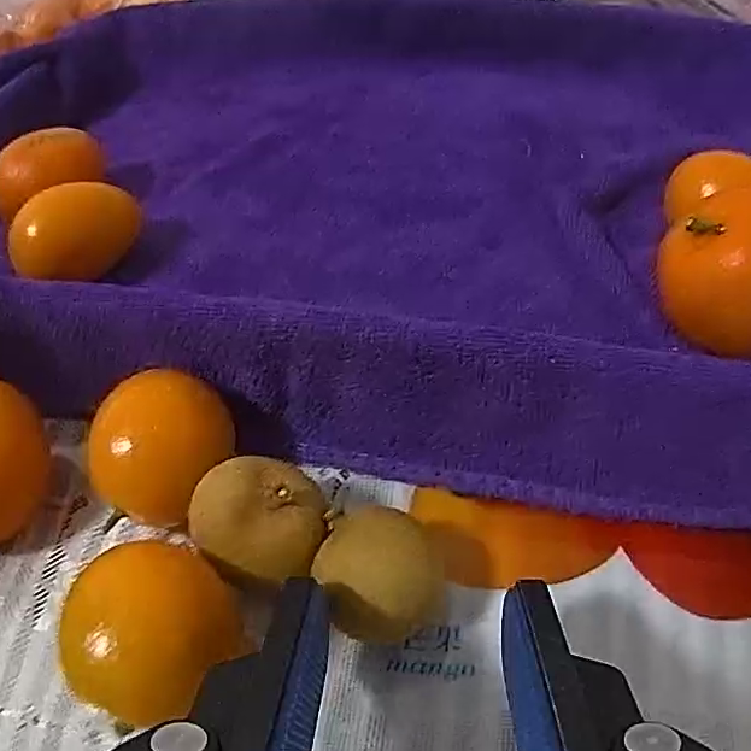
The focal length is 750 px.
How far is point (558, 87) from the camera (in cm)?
27.0
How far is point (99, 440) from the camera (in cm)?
14.3
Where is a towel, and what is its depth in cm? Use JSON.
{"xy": [403, 203], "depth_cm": 22.3}
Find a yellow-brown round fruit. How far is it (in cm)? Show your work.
Pixel: (383, 579)
Opposite edges: (353, 511), (406, 636)
Apparent size = √((406 - 353)² + (636 - 511)²) = 136 px
Real size ≈ 2.4 cm
Distance from the camera = focal length · real size / apparent size = 750 · 2.4 / 136 = 13.2 cm
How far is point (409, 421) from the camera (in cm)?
14.8
